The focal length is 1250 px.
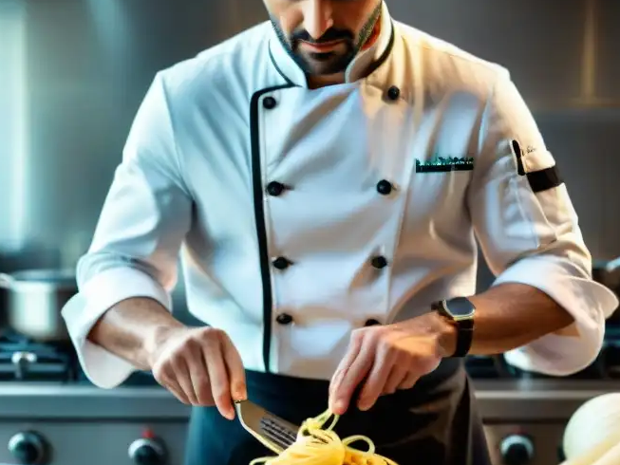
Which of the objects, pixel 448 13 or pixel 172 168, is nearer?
pixel 172 168

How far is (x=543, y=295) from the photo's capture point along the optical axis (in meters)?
2.13

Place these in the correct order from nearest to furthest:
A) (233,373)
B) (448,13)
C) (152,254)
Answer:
(233,373)
(152,254)
(448,13)

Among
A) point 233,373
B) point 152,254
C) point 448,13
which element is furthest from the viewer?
point 448,13

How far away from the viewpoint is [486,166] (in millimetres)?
2297

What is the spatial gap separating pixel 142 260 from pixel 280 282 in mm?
253

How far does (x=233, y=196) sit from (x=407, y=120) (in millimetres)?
354

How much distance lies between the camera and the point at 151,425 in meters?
3.02

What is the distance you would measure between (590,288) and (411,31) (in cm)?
63

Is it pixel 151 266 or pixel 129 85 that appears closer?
pixel 151 266

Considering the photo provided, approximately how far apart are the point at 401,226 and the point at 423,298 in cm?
14

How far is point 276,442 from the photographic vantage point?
71.5 inches

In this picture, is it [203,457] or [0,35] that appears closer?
[203,457]

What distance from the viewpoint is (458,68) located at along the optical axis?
235 cm

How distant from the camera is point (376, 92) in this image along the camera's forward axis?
2.29 metres

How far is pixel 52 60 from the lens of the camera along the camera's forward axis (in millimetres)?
3754

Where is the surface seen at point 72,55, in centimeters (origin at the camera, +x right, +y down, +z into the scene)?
(-71, -53, 375)

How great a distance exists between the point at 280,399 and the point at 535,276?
20.6 inches

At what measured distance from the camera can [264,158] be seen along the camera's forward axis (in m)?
2.30

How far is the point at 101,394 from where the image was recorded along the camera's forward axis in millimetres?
3002

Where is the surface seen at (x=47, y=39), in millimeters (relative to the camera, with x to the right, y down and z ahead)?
(-778, -573, 3753)

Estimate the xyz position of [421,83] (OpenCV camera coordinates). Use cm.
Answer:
(21, -28, 233)

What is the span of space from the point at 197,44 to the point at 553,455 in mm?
1601
